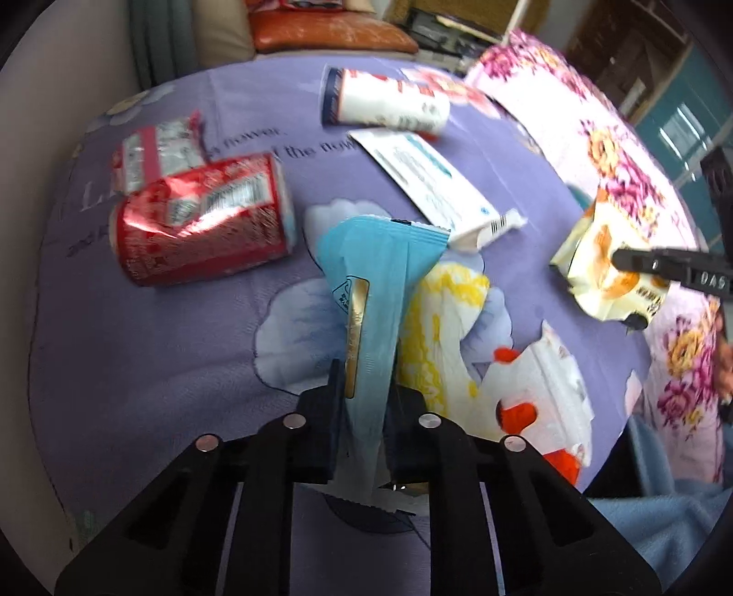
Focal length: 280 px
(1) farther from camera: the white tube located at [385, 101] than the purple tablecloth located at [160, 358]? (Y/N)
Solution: Y.
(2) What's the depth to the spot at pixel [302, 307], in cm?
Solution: 15.0
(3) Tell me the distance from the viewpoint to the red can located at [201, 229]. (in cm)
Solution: 11.0
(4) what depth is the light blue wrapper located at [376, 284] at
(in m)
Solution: 0.101
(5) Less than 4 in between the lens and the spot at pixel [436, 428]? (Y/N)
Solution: Y.
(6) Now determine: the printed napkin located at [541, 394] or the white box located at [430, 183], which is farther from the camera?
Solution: white box
